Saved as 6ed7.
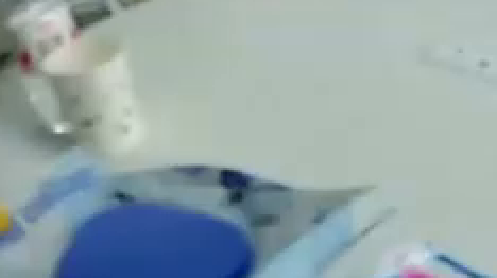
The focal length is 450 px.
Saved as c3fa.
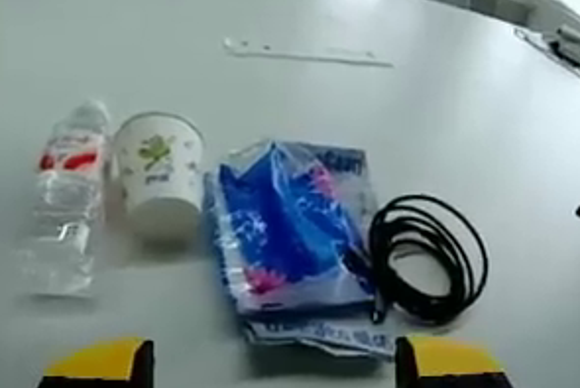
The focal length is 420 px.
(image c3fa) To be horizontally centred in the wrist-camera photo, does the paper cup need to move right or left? Right
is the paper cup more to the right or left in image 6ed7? Left
